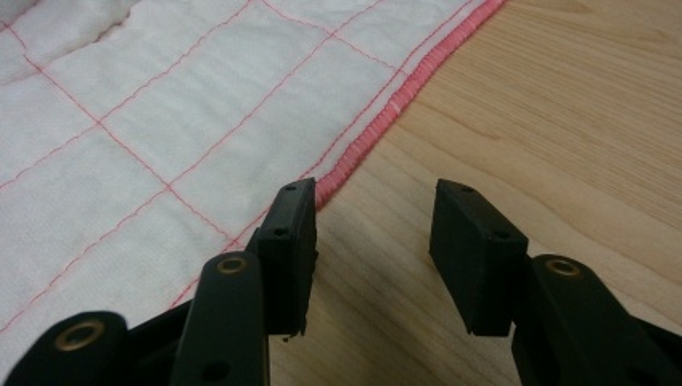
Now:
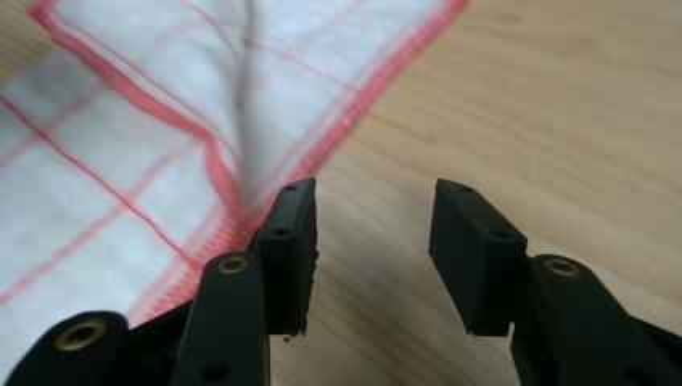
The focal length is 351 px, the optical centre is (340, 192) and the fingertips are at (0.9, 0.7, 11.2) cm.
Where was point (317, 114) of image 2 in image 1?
[366, 99]
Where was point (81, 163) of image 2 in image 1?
[132, 151]
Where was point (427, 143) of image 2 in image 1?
[486, 140]
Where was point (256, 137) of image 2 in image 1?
[301, 120]
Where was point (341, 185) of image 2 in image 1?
[393, 179]
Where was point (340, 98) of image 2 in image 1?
[390, 83]
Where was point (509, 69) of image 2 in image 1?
[574, 63]
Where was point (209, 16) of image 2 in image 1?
out of view
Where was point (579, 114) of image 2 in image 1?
[654, 116]
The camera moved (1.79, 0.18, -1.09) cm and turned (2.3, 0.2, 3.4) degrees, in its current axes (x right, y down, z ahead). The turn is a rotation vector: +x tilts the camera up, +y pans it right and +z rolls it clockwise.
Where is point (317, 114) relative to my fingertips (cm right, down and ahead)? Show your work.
Same point in image 1: (366, 99)
Lens distortion: small
Corrected for the turn = (366, 99) rotated by (-2.3, -0.2, -3.4) degrees = (359, 113)
Disparity in x = 359 - 317 = 42 px
Pixels from centre = 359 - 340 = 19 px
Depth = (focal length * move right - pixels from centre * move ahead) / disparity = (351 * 1.79 - 19 * (-1.09)) / 42 = (628.29 - (-20.71)) / 42 = 649 / 42 = 15.5 cm
Right of the camera = (x - centre x) * depth / focal length = (317 - 340) * 15.5 / 351 = -1.0 cm
Down from the camera = (y - centre y) * depth / focal length = (114 - 192) * 15.5 / 351 = -3.4 cm
From the fingertips = (right, down, depth) - fingertips = (-1.0, -3.4, 15.5) - (0.9, 0.7, 11.2) = (-1.9, -4.1, 4.3) cm
Between the fingers? no
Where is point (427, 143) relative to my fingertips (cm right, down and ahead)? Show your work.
Same point in image 1: (486, 140)
Lens distortion: small
Corrected for the turn = (486, 140) rotated by (-2.3, -0.2, -3.4) degrees = (481, 146)
Disparity in x = 481 - 427 = 54 px
Pixels from centre = 481 - 340 = 141 px
Depth = (focal length * move right - pixels from centre * move ahead) / disparity = (351 * 1.79 - 141 * (-1.09)) / 54 = (628.29 - (-153.69)) / 54 = 781.98 / 54 = 14.5 cm
Right of the camera = (x - centre x) * depth / focal length = (427 - 340) * 14.5 / 351 = 3.6 cm
Down from the camera = (y - centre y) * depth / focal length = (143 - 192) * 14.5 / 351 = -2.0 cm
From the fingertips = (right, down, depth) - fingertips = (3.6, -2.0, 14.5) - (0.9, 0.7, 11.2) = (2.7, -2.7, 3.3) cm
Between the fingers? no
